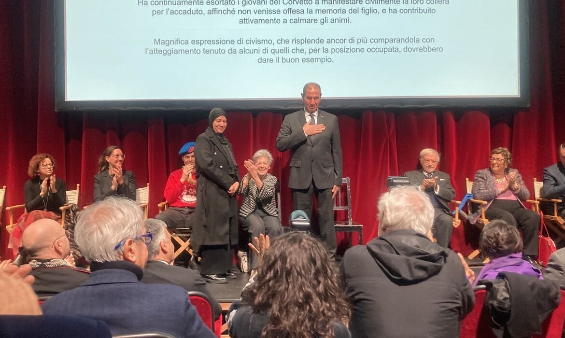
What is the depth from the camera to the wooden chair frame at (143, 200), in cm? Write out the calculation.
Opposite edges: (146, 183), (146, 218)
True size parallel to the image plane: about 30.2 cm
Apparent size = 218 - 183 = 35 px
Focal length: about 540 px
Distance = focal length * true size / apparent size = 540 * 30.2 / 35 = 465.9 cm
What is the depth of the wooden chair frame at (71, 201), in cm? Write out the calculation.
Opposite edges: (78, 183), (62, 225)
True size parallel to the image plane: about 39.4 cm
Apparent size = sqrt((78 - 62)^2 + (225 - 183)^2) = 45 px
Distance = focal length * true size / apparent size = 540 * 39.4 / 45 = 472.8 cm
